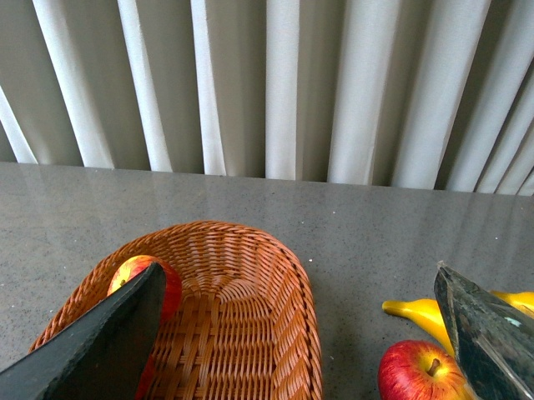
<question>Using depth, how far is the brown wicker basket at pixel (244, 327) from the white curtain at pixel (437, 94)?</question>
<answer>Just about 49.8 centimeters.</answer>
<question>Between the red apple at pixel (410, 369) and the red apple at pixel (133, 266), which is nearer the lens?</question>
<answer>It's the red apple at pixel (410, 369).</answer>
